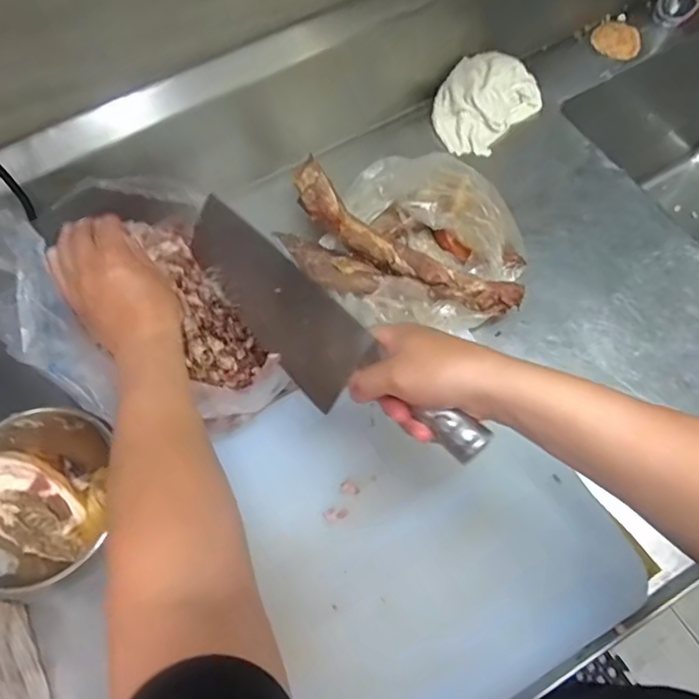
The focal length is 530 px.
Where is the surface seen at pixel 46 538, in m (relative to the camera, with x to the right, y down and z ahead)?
(-0.297, 0.186, 0.515)

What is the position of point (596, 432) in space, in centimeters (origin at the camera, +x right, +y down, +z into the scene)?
(15.5, 5.2, 32.9)

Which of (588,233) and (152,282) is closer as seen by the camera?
(152,282)

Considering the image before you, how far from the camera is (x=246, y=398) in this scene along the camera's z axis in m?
0.523

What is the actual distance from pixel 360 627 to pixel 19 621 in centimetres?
31.9

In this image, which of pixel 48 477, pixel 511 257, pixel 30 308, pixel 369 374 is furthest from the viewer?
pixel 511 257

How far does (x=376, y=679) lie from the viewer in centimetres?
45.3

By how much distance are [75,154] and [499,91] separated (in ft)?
1.787

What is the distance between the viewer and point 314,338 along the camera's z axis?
17.83 inches

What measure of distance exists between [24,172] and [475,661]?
0.682 metres

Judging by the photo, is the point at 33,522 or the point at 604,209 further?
the point at 604,209

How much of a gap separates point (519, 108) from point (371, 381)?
56.6 cm

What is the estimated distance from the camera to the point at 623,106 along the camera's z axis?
1.205m

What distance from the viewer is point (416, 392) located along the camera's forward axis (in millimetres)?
366

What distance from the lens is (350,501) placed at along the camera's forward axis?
0.517 metres

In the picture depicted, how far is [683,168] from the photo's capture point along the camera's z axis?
116.4cm

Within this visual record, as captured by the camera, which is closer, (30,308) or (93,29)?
(30,308)

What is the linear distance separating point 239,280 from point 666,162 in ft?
3.734

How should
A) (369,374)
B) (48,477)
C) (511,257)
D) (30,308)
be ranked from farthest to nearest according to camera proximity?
(511,257)
(48,477)
(30,308)
(369,374)

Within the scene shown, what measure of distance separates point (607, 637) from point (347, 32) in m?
0.732

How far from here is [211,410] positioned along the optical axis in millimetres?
516

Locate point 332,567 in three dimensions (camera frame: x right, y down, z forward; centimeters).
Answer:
(-1.6, 20.6, 49.0)

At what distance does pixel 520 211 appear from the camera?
2.345 ft
